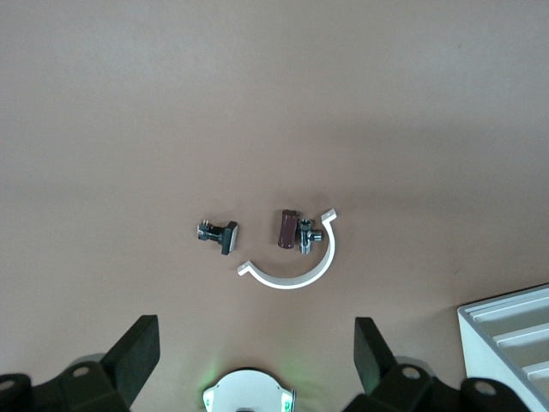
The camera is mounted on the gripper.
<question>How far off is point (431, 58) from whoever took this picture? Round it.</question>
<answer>Approx. 48 cm</answer>
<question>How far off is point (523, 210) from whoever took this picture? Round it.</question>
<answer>Approx. 57 cm</answer>
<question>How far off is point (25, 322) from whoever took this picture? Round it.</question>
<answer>Approx. 63 cm</answer>
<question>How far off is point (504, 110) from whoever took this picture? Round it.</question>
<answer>Approx. 51 cm</answer>
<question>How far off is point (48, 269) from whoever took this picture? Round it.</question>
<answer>Approx. 59 cm</answer>
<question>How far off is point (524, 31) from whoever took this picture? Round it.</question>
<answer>Approx. 47 cm</answer>
